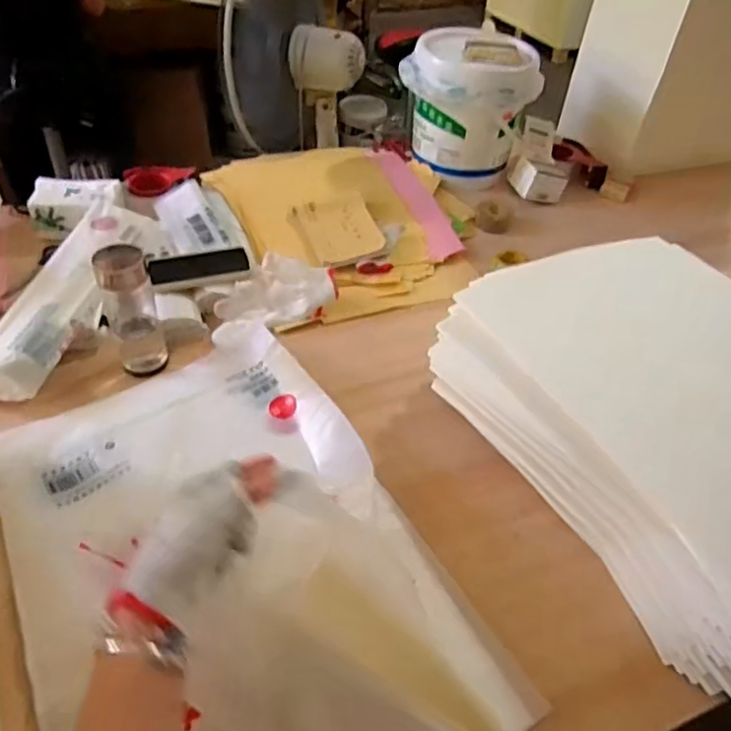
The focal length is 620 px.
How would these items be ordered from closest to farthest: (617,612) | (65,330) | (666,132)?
(617,612), (65,330), (666,132)

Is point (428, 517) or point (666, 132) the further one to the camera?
point (666, 132)

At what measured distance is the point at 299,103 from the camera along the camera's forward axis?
1.375 meters

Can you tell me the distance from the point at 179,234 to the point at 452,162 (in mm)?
586

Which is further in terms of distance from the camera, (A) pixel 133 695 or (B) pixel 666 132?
(B) pixel 666 132

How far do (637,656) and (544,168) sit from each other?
94.9cm

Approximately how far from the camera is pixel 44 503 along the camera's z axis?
71.2 cm

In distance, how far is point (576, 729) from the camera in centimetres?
60.3

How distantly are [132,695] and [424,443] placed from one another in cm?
49.5

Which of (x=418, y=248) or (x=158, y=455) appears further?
(x=418, y=248)

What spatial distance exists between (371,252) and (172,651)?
2.595ft

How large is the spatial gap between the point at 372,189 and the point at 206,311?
1.475 feet

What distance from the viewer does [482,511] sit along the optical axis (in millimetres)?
749

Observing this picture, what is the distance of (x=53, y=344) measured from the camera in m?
0.835

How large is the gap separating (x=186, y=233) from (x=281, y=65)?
1.827 feet

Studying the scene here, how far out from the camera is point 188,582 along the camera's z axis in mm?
421

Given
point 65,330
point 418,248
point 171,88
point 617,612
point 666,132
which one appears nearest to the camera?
point 617,612

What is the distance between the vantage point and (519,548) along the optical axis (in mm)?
716

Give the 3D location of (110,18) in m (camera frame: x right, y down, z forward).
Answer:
(-0.817, -1.115, 1.976)

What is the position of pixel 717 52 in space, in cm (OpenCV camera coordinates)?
(73.2, -65.0, 127.9)

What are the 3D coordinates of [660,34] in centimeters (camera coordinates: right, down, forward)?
(59.4, -66.5, 124.0)

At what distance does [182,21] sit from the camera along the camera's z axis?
2236 mm

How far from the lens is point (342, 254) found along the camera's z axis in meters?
1.071
